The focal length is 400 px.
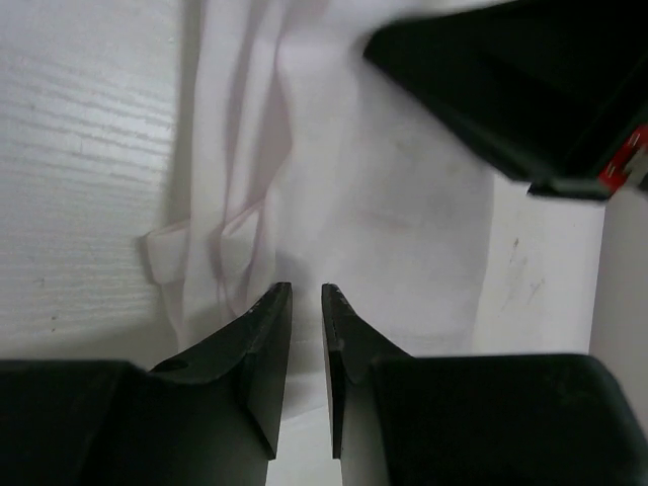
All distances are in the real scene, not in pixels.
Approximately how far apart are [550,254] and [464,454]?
1.525ft

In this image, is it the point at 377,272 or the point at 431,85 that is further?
the point at 377,272

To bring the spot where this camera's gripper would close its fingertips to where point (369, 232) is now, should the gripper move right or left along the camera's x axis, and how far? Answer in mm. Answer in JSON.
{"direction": "right", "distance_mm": 30}

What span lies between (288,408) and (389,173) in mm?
120

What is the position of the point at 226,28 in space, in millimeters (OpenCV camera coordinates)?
(-31, -75, 133)

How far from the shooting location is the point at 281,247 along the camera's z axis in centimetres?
15.7

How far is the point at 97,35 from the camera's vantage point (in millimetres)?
107

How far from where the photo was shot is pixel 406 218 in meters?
0.21

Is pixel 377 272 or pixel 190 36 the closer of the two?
pixel 190 36

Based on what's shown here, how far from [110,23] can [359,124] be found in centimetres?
10.4

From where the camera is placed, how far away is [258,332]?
3.70 inches

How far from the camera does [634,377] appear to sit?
616 millimetres

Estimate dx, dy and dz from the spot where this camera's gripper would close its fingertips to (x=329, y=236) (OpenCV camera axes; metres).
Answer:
(0.011, -0.022, 0.025)

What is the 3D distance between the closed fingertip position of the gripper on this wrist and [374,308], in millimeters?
65

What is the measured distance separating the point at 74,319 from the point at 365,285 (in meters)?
0.13

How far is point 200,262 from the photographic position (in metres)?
0.13

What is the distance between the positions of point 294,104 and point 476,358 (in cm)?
13.7

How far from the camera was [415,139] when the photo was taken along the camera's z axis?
0.683 feet

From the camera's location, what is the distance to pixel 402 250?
214mm

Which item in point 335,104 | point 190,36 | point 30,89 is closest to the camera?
point 30,89

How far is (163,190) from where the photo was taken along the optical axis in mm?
124

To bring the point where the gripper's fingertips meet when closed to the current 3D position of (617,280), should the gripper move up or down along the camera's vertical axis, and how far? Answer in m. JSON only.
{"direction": "down", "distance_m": 0.036}

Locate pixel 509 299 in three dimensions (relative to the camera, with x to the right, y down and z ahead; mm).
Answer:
(171, 45, 348)

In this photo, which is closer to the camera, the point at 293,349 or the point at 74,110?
the point at 74,110

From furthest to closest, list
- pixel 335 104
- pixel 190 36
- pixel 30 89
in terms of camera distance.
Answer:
pixel 335 104 → pixel 190 36 → pixel 30 89

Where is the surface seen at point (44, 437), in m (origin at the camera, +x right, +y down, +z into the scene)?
(-0.021, 0.014, 0.030)
